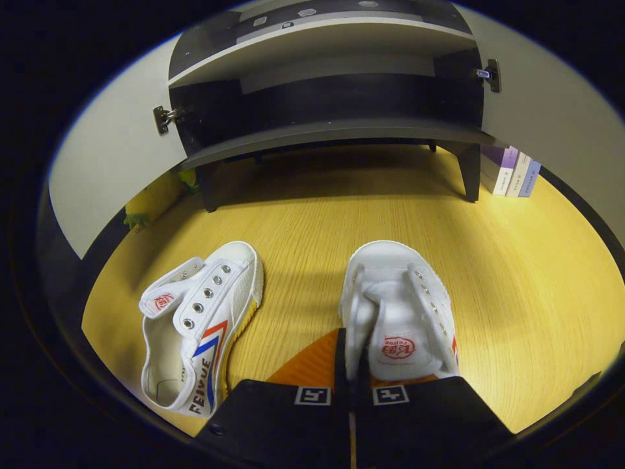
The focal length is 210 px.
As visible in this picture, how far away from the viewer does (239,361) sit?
16.0 centimetres

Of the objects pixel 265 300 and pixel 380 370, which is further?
pixel 265 300

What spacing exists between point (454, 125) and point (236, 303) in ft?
1.194

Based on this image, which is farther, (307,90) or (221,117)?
(307,90)

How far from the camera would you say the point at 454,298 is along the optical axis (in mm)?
159

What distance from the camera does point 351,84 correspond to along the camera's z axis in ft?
1.284

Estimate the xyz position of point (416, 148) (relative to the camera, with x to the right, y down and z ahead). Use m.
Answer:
(0.269, -0.267, 0.464)

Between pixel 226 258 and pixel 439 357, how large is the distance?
0.200 metres

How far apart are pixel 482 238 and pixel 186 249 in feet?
1.485

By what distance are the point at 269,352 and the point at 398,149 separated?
0.558m

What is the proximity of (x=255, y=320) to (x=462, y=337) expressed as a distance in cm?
20.3

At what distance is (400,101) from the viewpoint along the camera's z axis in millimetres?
386

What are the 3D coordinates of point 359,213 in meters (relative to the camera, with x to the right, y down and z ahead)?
(0.067, -0.035, 0.293)

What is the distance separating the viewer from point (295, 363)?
0.095 meters

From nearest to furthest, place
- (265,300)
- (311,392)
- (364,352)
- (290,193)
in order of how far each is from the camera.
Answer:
(311,392) → (364,352) → (265,300) → (290,193)

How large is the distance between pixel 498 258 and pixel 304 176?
1.256 ft

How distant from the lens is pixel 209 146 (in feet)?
1.100

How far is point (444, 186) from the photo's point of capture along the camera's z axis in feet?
1.002

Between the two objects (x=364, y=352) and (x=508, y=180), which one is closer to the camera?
(x=364, y=352)

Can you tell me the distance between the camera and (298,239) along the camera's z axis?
276 millimetres

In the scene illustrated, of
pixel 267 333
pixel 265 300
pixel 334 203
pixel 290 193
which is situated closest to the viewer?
pixel 267 333

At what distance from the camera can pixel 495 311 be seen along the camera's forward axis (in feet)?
0.430

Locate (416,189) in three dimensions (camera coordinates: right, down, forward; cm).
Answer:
(17.3, -8.9, 31.3)
